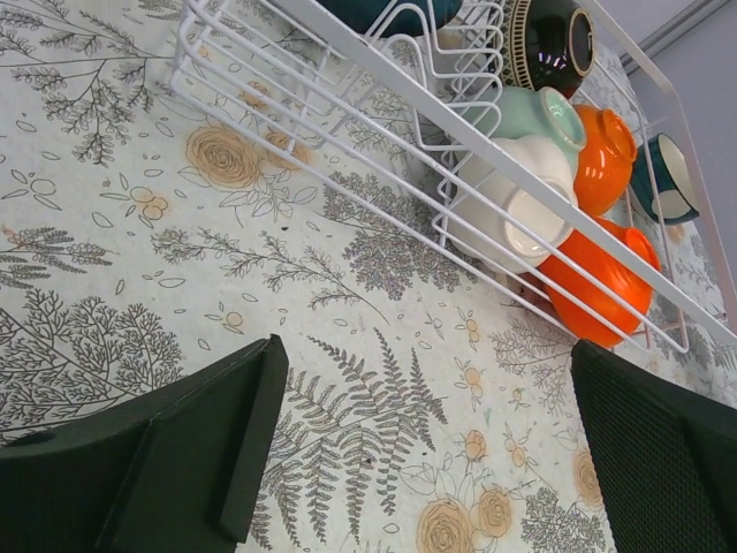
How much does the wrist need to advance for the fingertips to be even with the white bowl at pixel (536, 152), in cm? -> About 19.2 cm, forward only.
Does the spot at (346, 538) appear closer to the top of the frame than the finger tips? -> No.
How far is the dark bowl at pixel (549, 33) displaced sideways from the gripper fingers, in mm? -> About 96 mm right, I think.
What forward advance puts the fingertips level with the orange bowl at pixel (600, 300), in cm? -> Close to 14.1 cm.
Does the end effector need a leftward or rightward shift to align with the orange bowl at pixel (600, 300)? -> right
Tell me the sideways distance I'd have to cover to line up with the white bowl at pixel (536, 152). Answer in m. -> 0.070 m right, roughly.
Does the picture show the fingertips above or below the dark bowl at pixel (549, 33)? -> In the picture, the fingertips are below the dark bowl at pixel (549, 33).
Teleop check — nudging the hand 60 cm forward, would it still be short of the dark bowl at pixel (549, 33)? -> no
